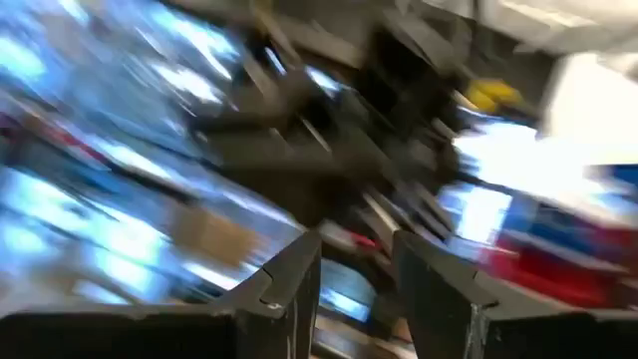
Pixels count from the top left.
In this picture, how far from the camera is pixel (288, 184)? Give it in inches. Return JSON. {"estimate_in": 6.9}
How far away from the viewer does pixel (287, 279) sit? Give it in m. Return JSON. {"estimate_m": 0.068}
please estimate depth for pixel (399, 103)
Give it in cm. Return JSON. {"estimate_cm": 19.8}
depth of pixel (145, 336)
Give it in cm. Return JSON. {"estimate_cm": 3.5}
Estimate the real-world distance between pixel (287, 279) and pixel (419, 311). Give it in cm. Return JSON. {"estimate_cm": 3.8}
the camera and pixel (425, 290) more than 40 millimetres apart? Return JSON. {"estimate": true}
